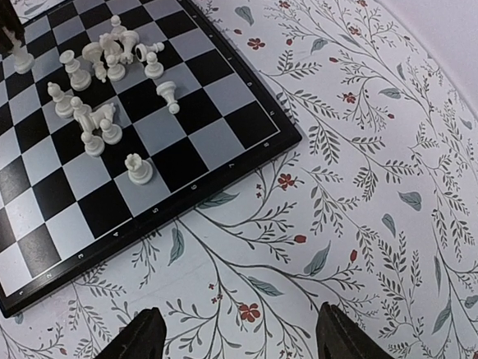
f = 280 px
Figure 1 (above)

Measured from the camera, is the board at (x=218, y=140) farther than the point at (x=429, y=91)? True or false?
false
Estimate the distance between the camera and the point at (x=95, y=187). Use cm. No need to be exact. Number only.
19
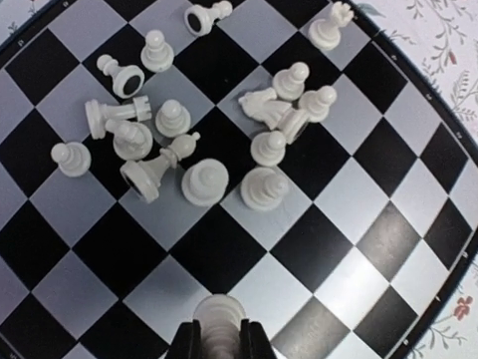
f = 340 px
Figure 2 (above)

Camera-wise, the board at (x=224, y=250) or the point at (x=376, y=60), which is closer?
board at (x=224, y=250)
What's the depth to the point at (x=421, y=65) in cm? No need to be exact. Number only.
20
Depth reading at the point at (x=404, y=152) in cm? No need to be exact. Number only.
17
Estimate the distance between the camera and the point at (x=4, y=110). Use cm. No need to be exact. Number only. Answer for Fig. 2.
14
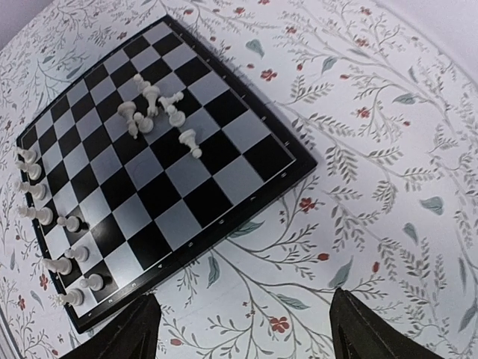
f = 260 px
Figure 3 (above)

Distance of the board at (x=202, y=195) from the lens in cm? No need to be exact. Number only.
21
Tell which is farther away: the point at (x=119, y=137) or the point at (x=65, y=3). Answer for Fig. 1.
point at (x=65, y=3)
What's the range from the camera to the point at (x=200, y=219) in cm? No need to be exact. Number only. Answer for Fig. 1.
21
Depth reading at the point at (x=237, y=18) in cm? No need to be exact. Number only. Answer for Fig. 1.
27
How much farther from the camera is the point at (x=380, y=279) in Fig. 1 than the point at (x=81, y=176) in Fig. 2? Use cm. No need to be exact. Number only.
7
